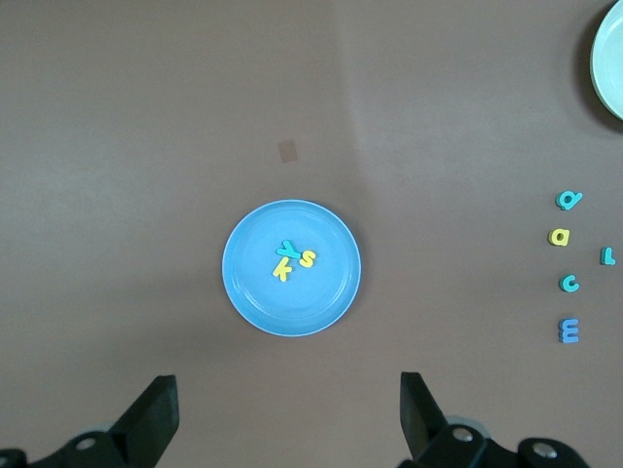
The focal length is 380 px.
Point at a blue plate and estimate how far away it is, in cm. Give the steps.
Location: (297, 302)
Edge pixels: (222, 268), (360, 268)
Apparent size = 360 − 222 = 138 px
Real size ≈ 19.8 cm
Depth = focal length × real size ÷ apparent size = 380 × 19.8 ÷ 138 = 54.5 cm
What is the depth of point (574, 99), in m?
0.536
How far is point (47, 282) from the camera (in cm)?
56.7
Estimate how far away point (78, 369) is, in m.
0.580
